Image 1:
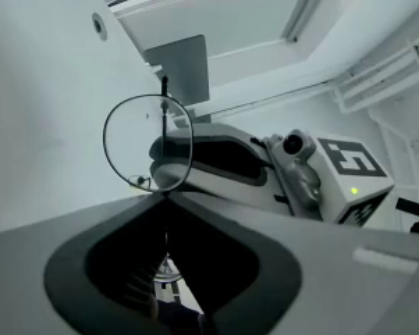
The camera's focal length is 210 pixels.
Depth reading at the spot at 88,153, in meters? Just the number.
0.28
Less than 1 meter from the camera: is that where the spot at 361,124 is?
no
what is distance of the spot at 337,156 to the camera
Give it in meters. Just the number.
0.18
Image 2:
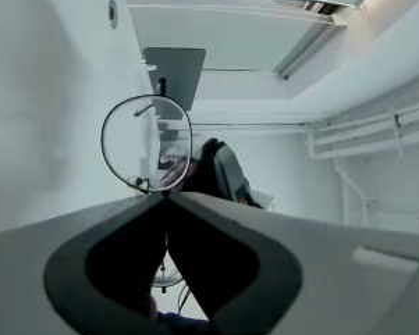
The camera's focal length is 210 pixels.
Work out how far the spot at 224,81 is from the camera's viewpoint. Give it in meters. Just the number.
1.27
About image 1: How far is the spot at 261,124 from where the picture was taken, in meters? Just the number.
2.04
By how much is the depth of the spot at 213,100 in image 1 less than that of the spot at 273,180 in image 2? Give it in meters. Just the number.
0.67
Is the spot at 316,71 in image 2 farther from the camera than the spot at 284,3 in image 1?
yes
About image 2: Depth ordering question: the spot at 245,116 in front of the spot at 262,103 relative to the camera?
no
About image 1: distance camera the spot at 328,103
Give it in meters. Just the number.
2.06
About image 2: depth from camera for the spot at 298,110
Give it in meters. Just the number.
1.65
